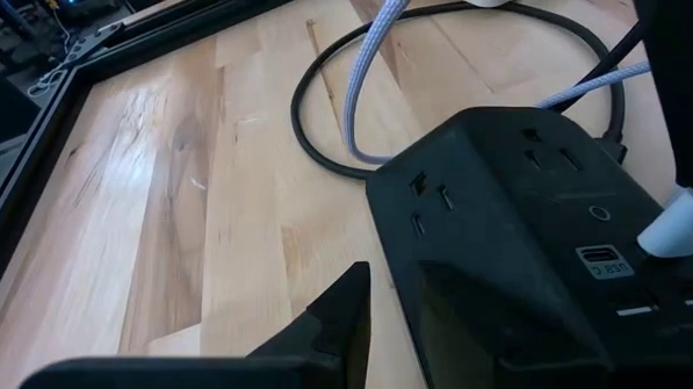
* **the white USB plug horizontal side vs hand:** Right
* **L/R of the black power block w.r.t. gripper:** Right
